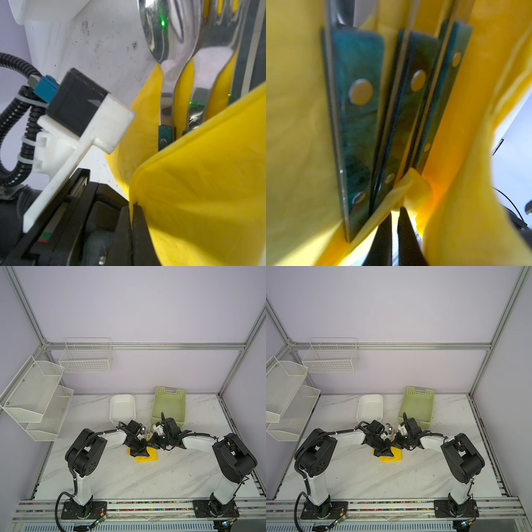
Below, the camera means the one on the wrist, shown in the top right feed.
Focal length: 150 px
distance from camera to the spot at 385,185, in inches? 3 in or so.
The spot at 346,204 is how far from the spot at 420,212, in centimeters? 7 cm or so.
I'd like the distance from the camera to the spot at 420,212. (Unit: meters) Around 0.11 m.
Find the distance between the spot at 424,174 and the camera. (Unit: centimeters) Close to 12 cm.
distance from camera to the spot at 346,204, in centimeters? The spot at 346,204 sits about 6 cm away.
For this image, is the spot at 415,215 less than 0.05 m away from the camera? nope
